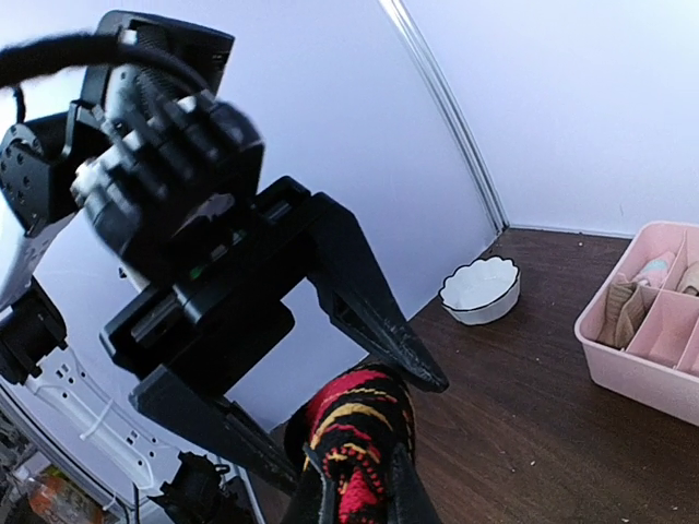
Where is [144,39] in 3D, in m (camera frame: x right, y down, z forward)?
(-0.088, -0.092, 0.118)

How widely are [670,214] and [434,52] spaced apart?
21.28 inches

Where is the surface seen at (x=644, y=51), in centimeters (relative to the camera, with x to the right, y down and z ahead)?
(39.5, -28.3, 33.9)

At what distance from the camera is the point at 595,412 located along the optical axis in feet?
1.050

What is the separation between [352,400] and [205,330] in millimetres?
60

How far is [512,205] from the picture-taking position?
75.8cm

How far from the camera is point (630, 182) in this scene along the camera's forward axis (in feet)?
1.576

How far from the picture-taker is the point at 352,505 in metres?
0.062

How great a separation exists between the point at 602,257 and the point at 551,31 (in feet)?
1.218

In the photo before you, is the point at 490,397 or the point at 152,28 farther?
the point at 490,397

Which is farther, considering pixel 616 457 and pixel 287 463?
pixel 616 457

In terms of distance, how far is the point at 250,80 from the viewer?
553 mm

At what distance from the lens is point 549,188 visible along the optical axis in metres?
0.642

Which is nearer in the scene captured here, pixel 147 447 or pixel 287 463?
pixel 287 463

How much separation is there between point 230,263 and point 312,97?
55.9 centimetres

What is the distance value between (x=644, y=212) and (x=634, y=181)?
57 mm

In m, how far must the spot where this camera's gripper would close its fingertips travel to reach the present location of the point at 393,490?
0.029

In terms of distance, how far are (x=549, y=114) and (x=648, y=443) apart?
52.3 centimetres

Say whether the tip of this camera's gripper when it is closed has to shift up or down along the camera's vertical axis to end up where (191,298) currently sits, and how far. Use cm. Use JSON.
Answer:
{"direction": "up", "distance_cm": 4.1}

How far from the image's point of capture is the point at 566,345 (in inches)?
16.68

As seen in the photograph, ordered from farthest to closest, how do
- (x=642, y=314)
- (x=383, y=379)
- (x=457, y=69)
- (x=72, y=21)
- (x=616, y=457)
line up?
(x=457, y=69)
(x=72, y=21)
(x=642, y=314)
(x=616, y=457)
(x=383, y=379)

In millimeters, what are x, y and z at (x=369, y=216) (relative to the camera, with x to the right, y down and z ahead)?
(27, -79, 682)

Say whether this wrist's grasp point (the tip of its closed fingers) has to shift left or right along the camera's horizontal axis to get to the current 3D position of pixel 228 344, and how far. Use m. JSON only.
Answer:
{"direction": "left", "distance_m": 0.055}

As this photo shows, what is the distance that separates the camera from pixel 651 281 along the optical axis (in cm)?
33.3

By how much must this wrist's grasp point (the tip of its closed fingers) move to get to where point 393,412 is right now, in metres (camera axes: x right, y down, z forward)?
(0.009, -0.012, 0.005)

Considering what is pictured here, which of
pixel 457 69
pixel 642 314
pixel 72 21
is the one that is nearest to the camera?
pixel 642 314

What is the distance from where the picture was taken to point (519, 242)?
694 millimetres
